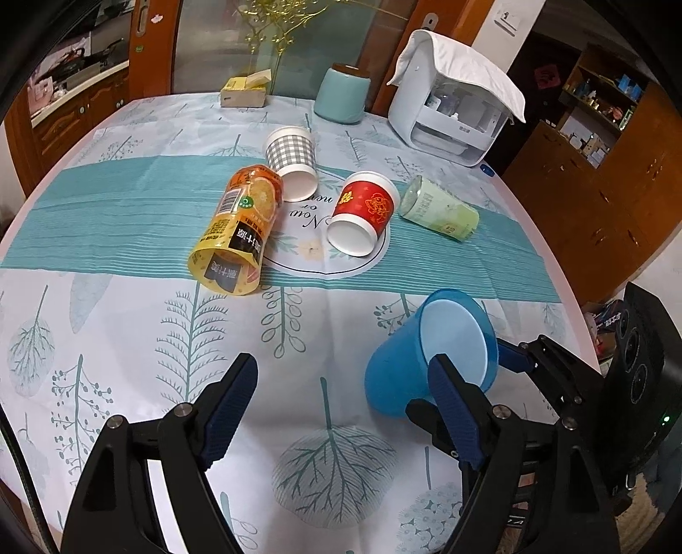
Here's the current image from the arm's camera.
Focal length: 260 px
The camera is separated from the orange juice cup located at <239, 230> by 0.189 m.
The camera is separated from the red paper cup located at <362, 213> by 0.248 m.
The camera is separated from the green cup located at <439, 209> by 0.312 m.
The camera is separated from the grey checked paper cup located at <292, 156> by 0.272 m.
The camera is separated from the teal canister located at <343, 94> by 0.444 m.
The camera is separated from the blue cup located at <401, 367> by 0.146 m.
